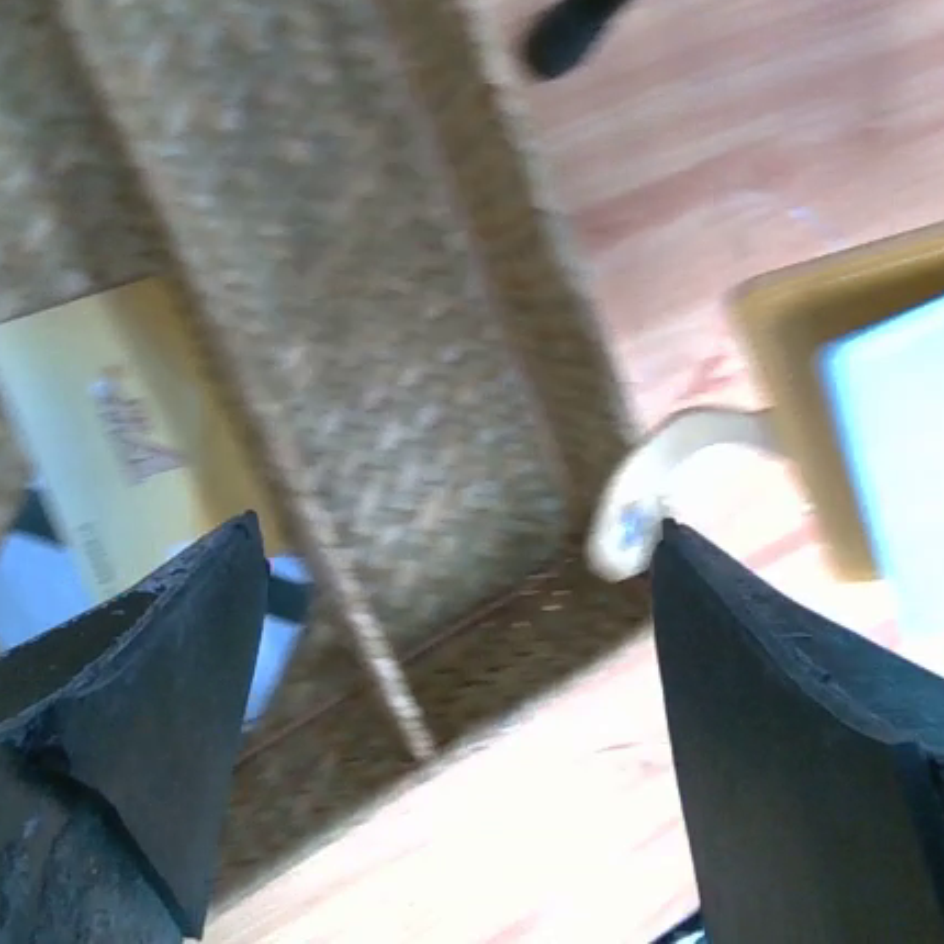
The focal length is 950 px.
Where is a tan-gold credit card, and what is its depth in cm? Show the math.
Location: (124, 422)
Edges: (40, 481), (221, 402)
Span in the image = √((221 − 40)² + (481 − 402)²) = 197 px
True span ≈ 5.1 cm
Depth = focal length × true span / span in the image = 950 × 5.1 / 197 = 24.6 cm
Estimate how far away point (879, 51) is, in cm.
34.1
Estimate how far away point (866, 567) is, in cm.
17.2
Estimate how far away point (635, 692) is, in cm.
34.3
